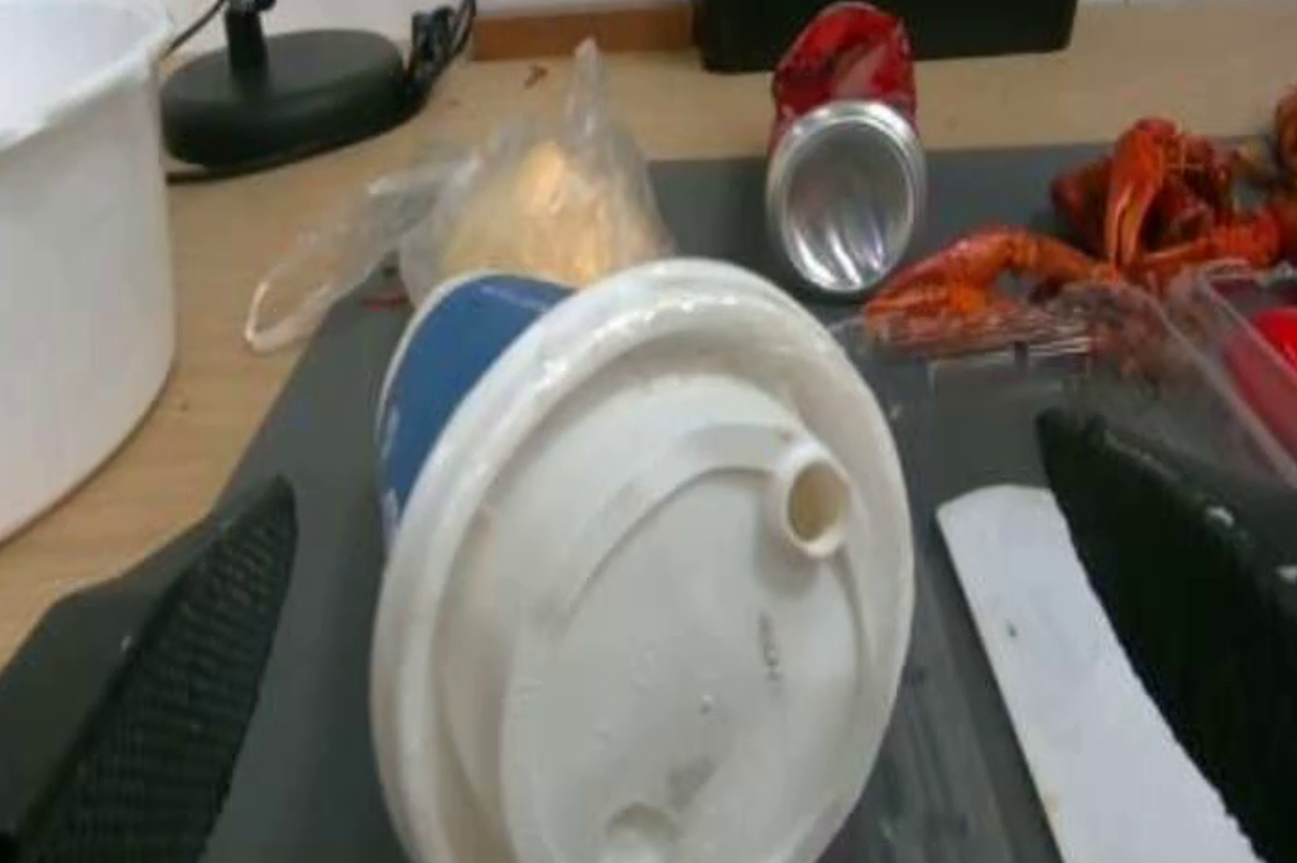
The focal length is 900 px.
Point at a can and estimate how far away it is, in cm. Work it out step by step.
Position in the image: (847, 166)
Endpoints: (766, 199), (925, 199)
Span in pixels = 925 − 766 = 159 px
True span ≈ 5.2 cm
Depth = focal length × true span / span in pixels = 900 × 5.2 / 159 = 29.4 cm
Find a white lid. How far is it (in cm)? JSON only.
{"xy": [644, 609], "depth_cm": 12.4}
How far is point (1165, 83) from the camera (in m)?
0.479
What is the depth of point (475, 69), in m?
0.608
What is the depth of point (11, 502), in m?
0.260
